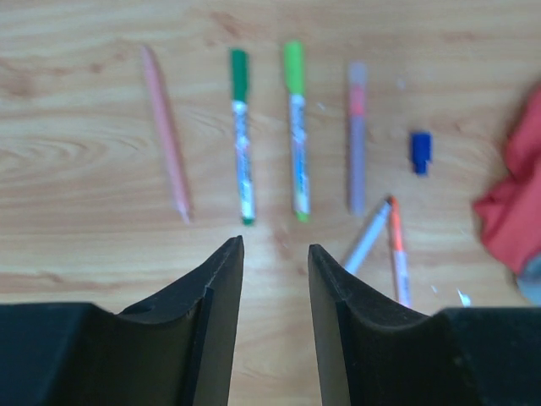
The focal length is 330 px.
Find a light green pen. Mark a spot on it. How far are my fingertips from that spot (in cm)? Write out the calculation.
Where the fingertips would meet: pixel (274, 247), depth ≈ 14.9 cm
Light green pen: pixel (293, 52), depth ≈ 25.1 cm
Ahead = object depth - fingertip depth = 25.1 - 14.9 = 10.2 cm
Right of the fingertips ≈ 1.4 cm
Down from the fingertips ≈ -13.5 cm
Distance = √(ahead² + right² + down²) = √(10.2² + 1.4² + (-13.5)²) = 17.0 cm
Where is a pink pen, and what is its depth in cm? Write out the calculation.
Position in the image: (357, 68)
Edge pixels: (356, 215), (358, 62)
Apparent size = √((358 - 356)² + (215 - 62)²) = 153 px
Physical size ≈ 12.2 cm
Depth = focal length · physical size / apparent size = 330 · 12.2 / 153 = 26.3 cm
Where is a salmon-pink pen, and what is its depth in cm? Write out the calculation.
Position in the image: (153, 76)
Edge pixels: (146, 47), (188, 223)
Apparent size = √((188 - 146)² + (223 - 47)²) = 181 px
Physical size ≈ 14.8 cm
Depth = focal length · physical size / apparent size = 330 · 14.8 / 181 = 27.0 cm
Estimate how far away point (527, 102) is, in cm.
25.7
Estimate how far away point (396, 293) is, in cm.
28.3
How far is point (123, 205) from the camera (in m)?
0.286
